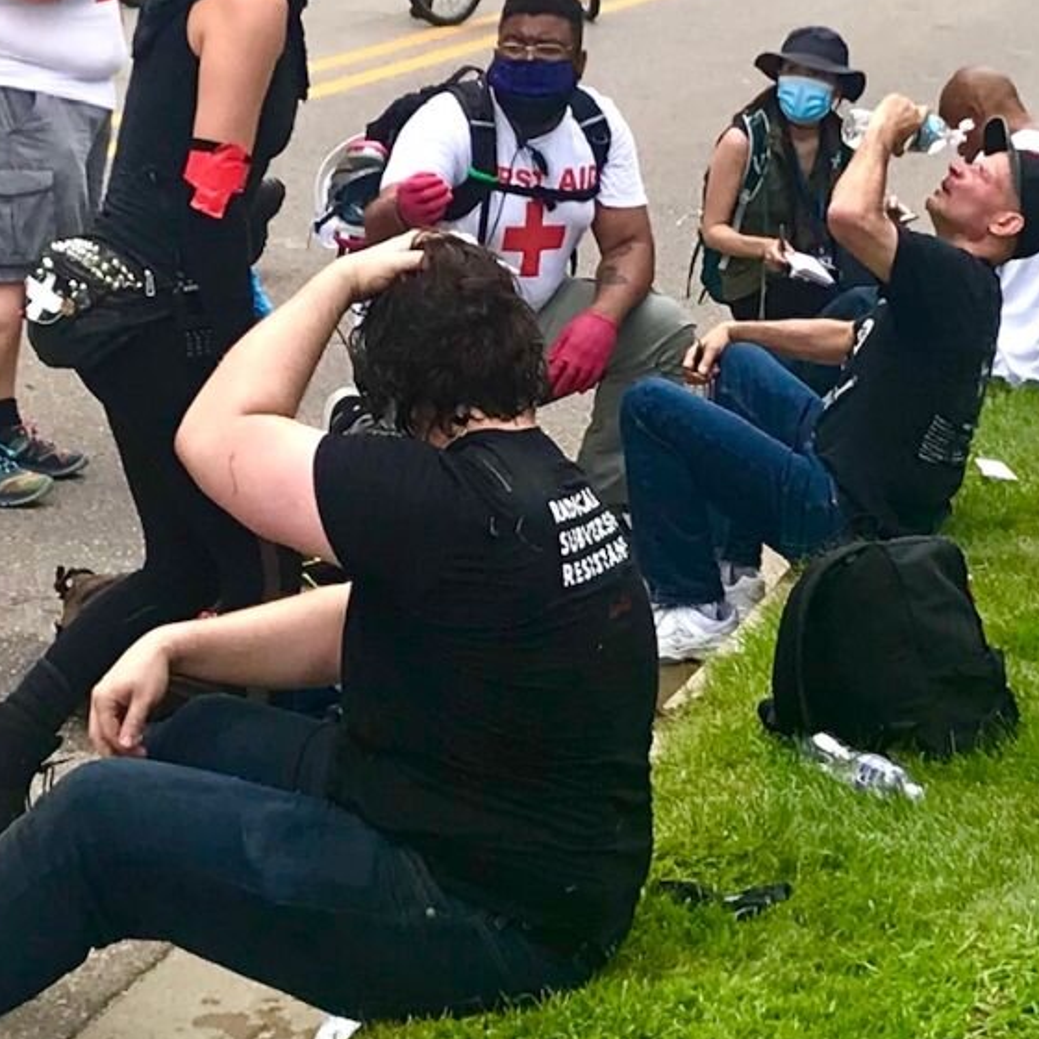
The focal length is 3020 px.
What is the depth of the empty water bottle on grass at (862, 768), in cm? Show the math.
Opposite edges: (802, 747), (923, 794)
Actual size ≈ 20.8 cm
Size in pixels = √((923 − 802)² + (794 − 747)²) = 130 px
Depth = focal length × actual size / size in pixels = 3020 × 20.8 / 130 = 483.2 cm
